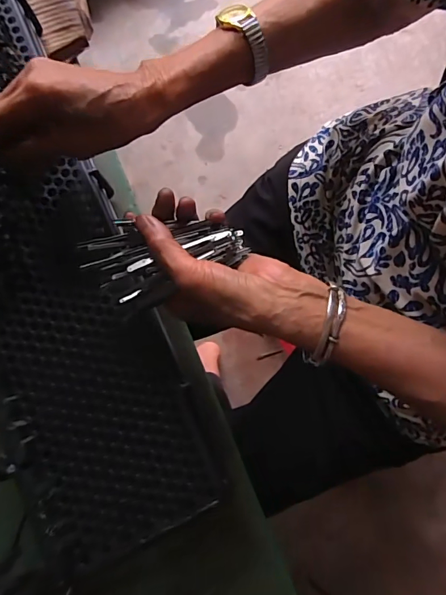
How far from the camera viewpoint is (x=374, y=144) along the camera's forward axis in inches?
14.99

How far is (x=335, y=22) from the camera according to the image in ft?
1.094

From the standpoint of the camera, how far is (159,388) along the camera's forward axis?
0.366 meters

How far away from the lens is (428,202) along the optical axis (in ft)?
0.911

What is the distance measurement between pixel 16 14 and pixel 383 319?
456 millimetres

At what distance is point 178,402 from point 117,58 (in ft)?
3.620

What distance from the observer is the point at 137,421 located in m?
0.365

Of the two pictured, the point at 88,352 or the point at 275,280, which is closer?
the point at 275,280

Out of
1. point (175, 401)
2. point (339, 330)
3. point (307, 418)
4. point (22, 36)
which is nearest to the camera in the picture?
point (339, 330)

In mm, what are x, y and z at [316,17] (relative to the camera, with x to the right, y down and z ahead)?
(79, -238, 325)

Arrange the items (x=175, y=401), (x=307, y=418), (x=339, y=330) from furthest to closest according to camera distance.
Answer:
1. (x=307, y=418)
2. (x=175, y=401)
3. (x=339, y=330)

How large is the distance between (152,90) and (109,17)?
1.060m

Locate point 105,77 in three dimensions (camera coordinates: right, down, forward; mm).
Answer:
(-86, -167, 305)

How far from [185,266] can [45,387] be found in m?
0.164

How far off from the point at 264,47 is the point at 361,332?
0.805 feet

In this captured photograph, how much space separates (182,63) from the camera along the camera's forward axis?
321 millimetres

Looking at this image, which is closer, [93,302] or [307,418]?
[93,302]

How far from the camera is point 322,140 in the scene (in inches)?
18.15

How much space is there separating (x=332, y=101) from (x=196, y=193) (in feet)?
1.464

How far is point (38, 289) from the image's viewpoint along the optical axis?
0.376 metres

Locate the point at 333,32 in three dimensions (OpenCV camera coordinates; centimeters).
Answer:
(9.8, -23.7, 34.1)

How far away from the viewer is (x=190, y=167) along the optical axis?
106.6cm

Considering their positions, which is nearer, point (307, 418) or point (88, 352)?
point (88, 352)
